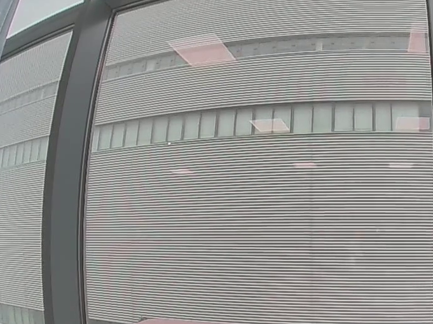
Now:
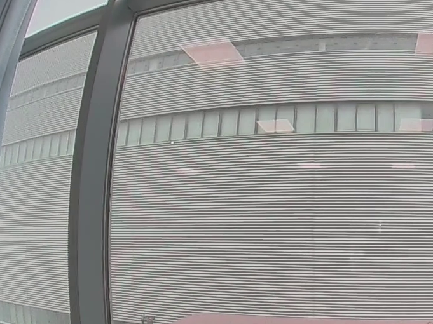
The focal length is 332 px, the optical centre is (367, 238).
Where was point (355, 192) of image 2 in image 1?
[331, 190]
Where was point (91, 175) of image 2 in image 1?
[65, 175]
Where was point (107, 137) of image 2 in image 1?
[82, 137]
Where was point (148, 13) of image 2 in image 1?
[125, 9]
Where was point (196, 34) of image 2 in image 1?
[179, 32]
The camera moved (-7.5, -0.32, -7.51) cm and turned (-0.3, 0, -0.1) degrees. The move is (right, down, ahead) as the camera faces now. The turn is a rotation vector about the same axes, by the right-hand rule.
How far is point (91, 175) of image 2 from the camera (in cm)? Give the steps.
Same point in image 1: (65, 175)
Lens distortion: too large to triangulate
Depth: about 108.1 cm
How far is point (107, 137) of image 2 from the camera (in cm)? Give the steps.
Same point in image 1: (82, 137)
Lens distortion: too large to triangulate
Depth: about 115.2 cm
